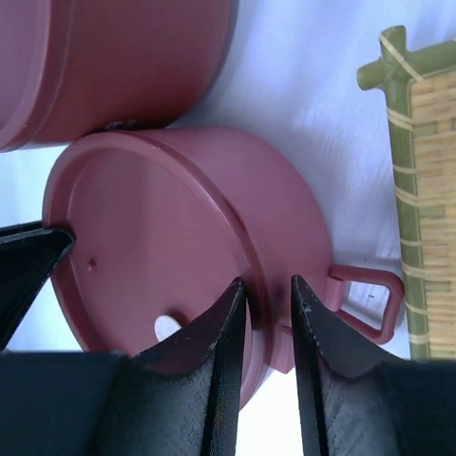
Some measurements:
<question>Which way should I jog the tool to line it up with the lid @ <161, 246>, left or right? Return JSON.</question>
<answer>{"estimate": "left"}</answer>
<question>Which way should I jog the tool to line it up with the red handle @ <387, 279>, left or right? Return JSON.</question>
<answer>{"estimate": "right"}</answer>
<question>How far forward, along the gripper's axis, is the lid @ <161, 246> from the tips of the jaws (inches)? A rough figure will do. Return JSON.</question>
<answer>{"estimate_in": 1}</answer>
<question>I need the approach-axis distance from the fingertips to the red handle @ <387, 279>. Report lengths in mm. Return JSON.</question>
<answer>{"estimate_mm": 15}</answer>
